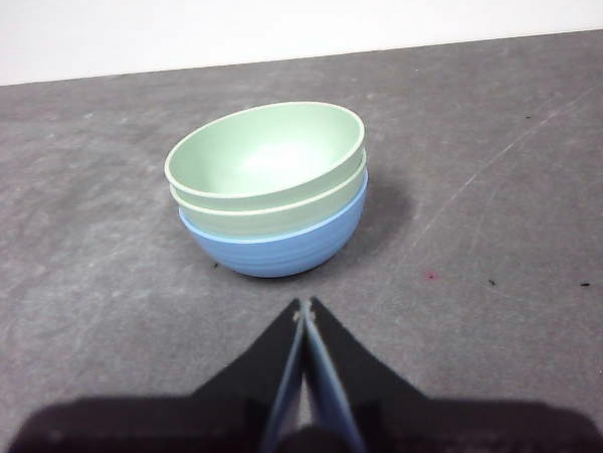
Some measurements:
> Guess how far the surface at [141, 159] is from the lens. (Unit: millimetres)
528 mm
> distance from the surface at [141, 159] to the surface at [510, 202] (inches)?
15.5 in
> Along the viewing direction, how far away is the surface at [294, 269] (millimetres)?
297 mm
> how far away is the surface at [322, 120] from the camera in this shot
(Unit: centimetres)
34.1 cm
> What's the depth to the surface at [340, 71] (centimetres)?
67.3 cm
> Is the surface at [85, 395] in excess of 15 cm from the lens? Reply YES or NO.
YES
